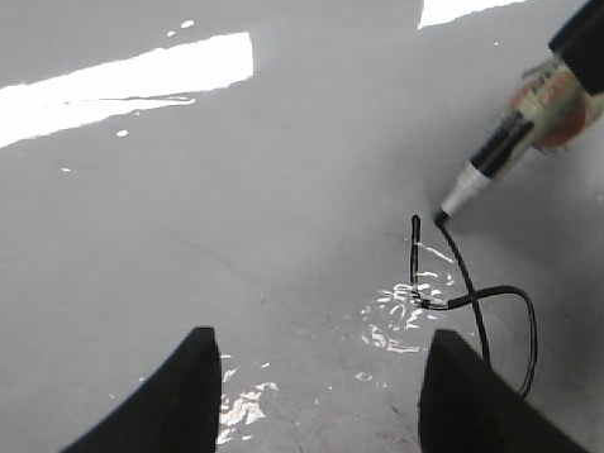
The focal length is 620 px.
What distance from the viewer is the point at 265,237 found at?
0.24 m

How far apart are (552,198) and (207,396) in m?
0.26

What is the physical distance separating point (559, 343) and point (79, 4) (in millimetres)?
244

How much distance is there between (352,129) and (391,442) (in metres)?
0.13

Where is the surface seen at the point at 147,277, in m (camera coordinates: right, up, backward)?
(-0.052, -0.017, -0.212)

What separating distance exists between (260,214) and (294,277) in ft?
0.09

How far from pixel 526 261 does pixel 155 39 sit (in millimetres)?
190

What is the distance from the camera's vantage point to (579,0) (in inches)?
14.92

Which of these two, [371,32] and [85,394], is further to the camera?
[371,32]

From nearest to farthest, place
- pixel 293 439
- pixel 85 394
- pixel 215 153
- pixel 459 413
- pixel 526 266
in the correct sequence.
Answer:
pixel 459 413 → pixel 85 394 → pixel 293 439 → pixel 215 153 → pixel 526 266

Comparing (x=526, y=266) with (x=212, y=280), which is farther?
(x=526, y=266)

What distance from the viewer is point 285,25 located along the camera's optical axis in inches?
10.67

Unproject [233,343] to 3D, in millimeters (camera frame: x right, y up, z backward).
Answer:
(-23, -40, -218)

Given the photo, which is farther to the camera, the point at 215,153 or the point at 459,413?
the point at 215,153

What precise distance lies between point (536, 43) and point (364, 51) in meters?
0.12

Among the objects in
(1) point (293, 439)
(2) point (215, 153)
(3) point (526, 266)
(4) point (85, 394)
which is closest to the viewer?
(4) point (85, 394)

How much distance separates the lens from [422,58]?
0.30 m

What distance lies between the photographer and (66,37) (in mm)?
225

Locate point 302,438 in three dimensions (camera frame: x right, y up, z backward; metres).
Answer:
(0.000, -0.072, -0.218)

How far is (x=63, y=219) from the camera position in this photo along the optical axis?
206 mm

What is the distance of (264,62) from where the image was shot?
0.26m

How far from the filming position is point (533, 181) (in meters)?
0.31

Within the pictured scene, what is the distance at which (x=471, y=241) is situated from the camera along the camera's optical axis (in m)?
0.28
